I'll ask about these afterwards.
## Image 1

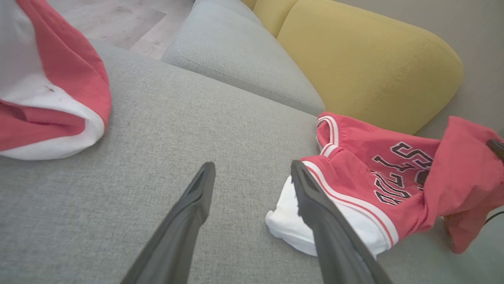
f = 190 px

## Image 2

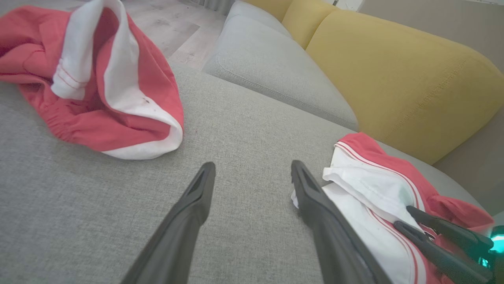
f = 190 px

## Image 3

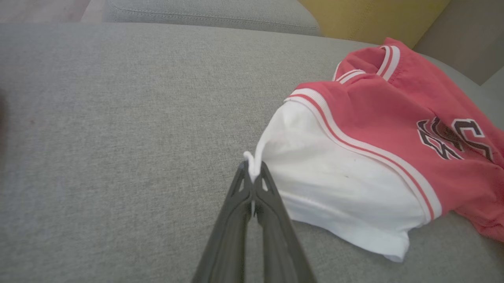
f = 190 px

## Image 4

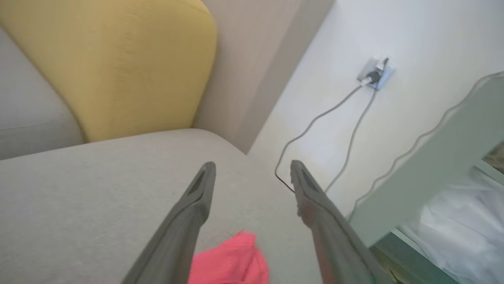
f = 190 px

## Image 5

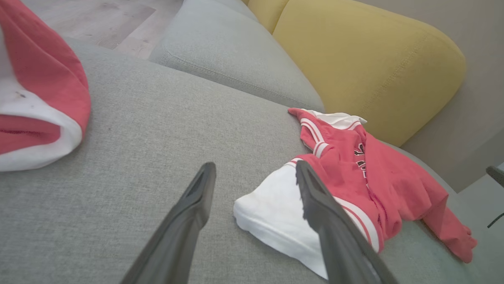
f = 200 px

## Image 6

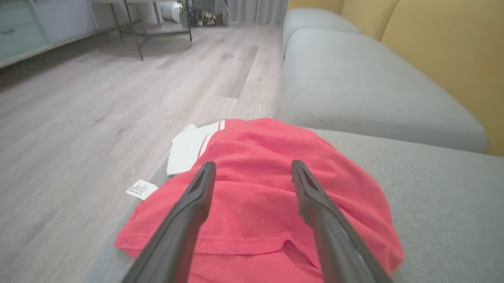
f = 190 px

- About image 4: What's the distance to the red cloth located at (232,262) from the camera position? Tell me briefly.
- Maybe 0.259m.
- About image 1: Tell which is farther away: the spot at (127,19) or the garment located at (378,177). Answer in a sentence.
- The spot at (127,19) is the more distant one.
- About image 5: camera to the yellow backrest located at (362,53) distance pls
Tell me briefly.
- About 0.665m from the camera.
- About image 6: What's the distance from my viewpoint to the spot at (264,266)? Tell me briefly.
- Around 0.179m.
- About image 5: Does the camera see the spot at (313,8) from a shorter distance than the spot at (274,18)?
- Yes
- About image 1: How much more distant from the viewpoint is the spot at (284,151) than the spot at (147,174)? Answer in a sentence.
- My estimate is 0.106m.
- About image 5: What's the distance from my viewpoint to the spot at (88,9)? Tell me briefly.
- 1.314m.
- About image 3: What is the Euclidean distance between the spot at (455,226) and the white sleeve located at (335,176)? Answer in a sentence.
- I'd say 0.128m.
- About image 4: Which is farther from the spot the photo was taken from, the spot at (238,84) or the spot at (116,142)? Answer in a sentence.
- The spot at (238,84) is further.
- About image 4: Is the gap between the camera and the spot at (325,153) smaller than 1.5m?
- Yes
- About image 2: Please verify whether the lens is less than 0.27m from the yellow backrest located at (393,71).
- No
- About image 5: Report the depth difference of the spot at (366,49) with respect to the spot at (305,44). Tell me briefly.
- About -0.350m.
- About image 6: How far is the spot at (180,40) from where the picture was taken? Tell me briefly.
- 2.120m from the camera.
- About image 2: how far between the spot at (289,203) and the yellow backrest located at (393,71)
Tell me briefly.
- 0.725m or so.
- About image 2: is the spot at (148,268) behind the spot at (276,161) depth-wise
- No
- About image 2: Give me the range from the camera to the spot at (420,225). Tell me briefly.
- Roughly 0.221m from the viewpoint.
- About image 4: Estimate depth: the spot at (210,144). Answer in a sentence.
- It's 0.556m away.
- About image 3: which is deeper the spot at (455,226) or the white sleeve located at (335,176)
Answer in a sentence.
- The spot at (455,226) is deeper.
